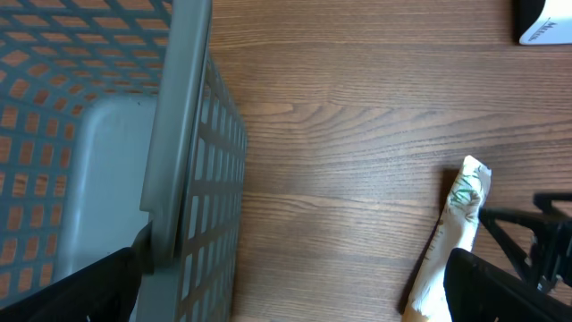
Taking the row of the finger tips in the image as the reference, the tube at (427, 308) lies below it.
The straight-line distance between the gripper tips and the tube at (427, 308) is 305 mm.
